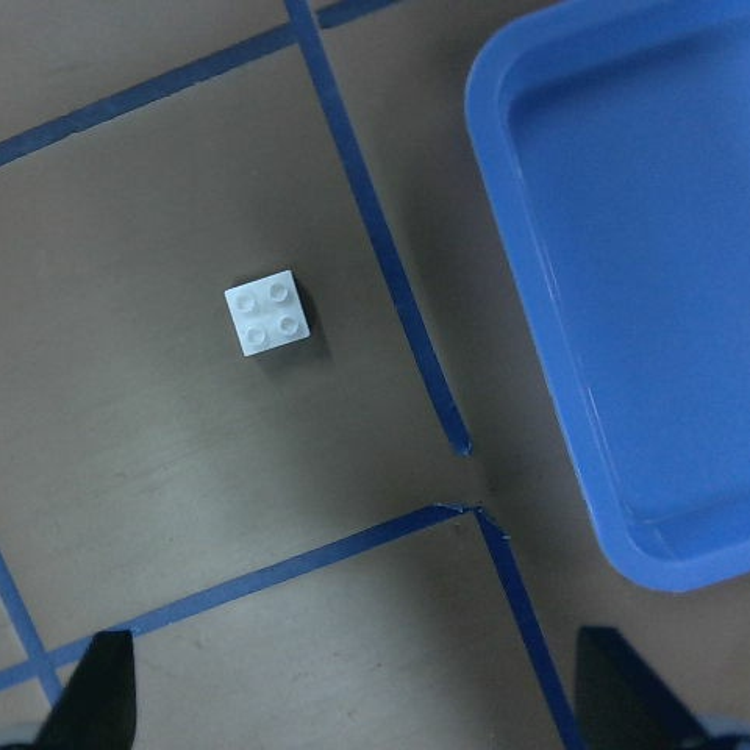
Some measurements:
**Am I right that the white block is wider than 70 mm?**
nope

**If I'm looking through this camera, how far away is the large shallow blue plastic tray? Use mm. A rough figure will do.**
334 mm

